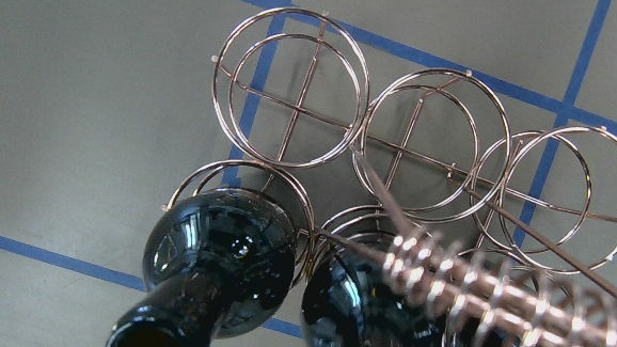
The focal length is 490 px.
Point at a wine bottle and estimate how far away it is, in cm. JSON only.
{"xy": [219, 251], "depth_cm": 21.1}
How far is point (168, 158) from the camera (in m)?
0.383
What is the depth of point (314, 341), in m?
0.259
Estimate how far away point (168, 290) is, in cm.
16.0
